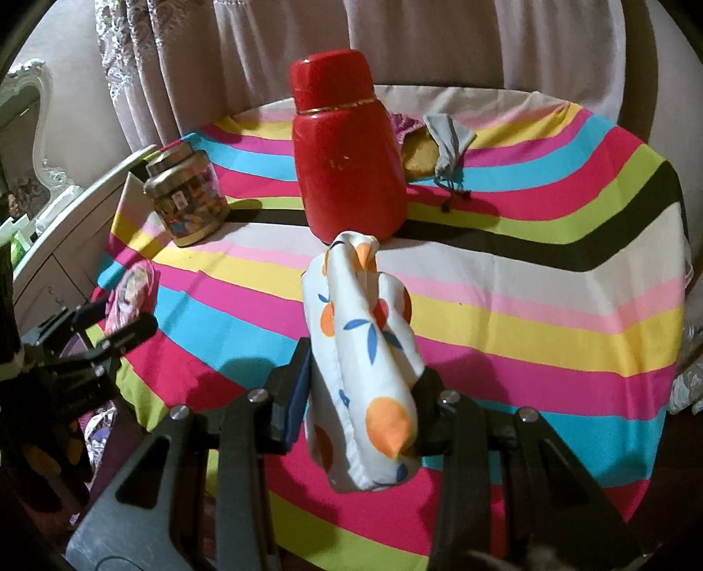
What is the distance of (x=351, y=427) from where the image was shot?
79 mm

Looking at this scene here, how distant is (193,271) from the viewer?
0.343 m

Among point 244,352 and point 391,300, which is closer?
point 391,300

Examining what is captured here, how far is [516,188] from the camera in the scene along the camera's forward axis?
33.7cm

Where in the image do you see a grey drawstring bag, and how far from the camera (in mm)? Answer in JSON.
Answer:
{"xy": [448, 141], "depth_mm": 400}

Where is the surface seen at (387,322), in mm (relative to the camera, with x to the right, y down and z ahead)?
(13, 17, 103)

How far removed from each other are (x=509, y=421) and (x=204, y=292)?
0.335 metres

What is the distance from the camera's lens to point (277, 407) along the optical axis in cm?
7.4

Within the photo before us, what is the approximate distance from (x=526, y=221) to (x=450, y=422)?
1.061ft

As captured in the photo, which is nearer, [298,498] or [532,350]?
[298,498]

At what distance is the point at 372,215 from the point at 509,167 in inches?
10.41

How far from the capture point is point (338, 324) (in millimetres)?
94

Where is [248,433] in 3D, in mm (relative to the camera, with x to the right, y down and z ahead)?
(-29, 42, 61)

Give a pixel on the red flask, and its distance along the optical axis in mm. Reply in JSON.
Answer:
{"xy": [347, 149], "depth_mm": 247}

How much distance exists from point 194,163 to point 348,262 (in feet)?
1.391

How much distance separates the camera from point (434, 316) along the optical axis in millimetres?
234

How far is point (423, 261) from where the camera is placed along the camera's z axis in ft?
0.928

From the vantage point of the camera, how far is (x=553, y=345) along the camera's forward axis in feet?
0.603

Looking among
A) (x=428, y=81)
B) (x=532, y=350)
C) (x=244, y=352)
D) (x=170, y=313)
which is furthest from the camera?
(x=428, y=81)
